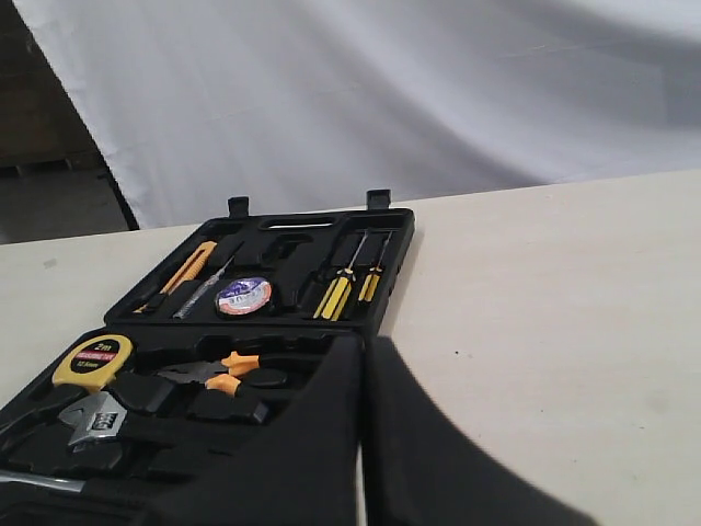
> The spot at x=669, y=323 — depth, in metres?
Estimated at 0.395 m.
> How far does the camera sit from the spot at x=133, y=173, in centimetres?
Roughly 116.9 cm.
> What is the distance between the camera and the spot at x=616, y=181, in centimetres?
About 60.8 cm from the camera.
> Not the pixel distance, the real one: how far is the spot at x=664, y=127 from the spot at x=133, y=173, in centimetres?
Estimated: 99.5 cm.
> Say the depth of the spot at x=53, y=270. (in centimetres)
I'd say 71.4 cm.
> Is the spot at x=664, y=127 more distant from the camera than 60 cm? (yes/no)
Yes
